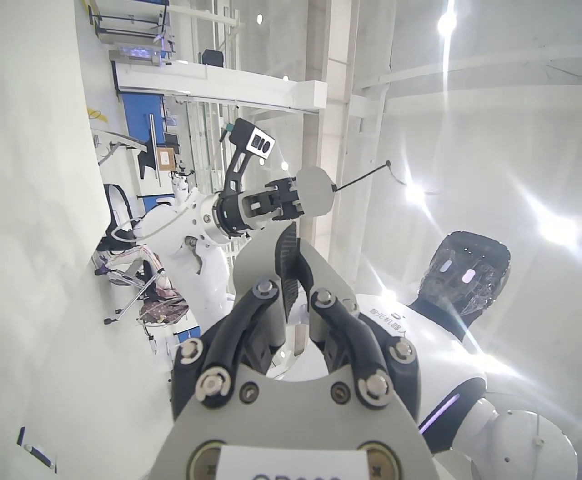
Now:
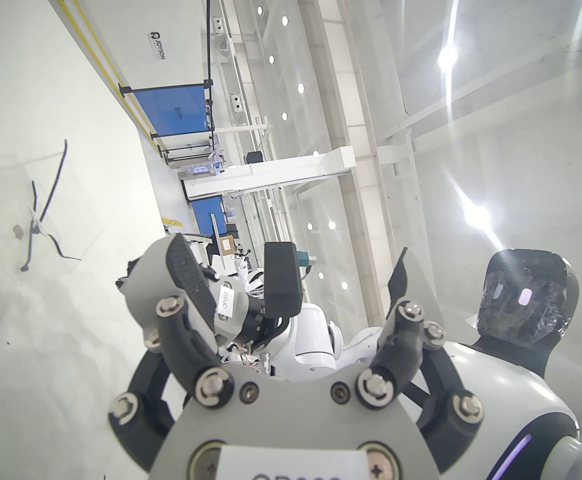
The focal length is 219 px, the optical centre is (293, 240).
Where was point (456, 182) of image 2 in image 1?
[406, 155]
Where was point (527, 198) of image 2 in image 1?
[462, 187]
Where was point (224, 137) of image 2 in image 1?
[178, 19]
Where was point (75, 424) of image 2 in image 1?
out of view
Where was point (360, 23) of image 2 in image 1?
out of view
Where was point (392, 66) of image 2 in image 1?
[393, 8]
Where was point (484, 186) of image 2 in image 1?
[432, 166]
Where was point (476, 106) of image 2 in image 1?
[454, 85]
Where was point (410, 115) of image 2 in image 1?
[393, 71]
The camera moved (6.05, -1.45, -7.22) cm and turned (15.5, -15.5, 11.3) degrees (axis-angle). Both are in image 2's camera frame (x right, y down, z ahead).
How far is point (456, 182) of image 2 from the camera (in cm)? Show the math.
Same point in image 1: (406, 155)
Lens distortion: small
Corrected for the turn = (406, 155) rotated by (-15.5, 15.5, -11.3) degrees = (464, 181)
Parallax in x = 464 − 456 = 8 px, too small to triangulate
Estimated depth ≈ 278.2 cm
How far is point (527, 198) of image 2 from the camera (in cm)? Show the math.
Same point in image 1: (462, 187)
Lens distortion: too large to triangulate
Estimated depth ≈ 212.7 cm
